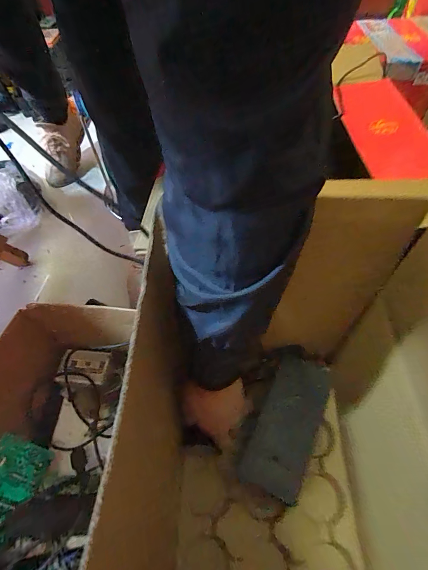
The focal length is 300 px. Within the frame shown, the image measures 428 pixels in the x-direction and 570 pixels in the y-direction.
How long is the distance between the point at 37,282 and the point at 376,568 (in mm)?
856

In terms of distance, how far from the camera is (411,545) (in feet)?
1.042

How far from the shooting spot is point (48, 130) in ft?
2.893

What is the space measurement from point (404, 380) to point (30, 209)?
94.2cm

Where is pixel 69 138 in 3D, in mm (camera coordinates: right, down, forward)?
(-440, -450, 927)

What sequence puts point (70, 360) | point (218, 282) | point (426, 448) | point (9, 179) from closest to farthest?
point (218, 282)
point (426, 448)
point (70, 360)
point (9, 179)

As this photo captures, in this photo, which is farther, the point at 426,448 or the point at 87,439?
the point at 87,439

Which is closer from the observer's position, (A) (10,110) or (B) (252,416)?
(B) (252,416)

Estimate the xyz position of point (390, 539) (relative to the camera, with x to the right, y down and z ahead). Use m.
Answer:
(0.207, 0.299, 0.355)

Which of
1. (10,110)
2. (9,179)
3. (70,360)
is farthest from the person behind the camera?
(10,110)

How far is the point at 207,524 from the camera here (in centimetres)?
46.4

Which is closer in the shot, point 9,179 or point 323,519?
point 323,519

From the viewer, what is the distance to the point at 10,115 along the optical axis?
1194mm

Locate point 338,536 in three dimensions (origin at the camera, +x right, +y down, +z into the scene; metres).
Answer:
(0.187, 0.378, 0.454)

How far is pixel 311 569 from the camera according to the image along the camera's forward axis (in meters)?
0.438

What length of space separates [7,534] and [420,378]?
0.563 meters

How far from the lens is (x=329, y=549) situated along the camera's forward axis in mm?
448

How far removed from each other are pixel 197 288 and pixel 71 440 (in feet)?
1.456

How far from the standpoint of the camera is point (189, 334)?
56.9cm

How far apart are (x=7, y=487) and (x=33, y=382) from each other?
0.153 m

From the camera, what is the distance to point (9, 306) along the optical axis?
757 millimetres

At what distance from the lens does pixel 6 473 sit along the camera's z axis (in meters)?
0.444

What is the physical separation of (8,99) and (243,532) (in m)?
1.545
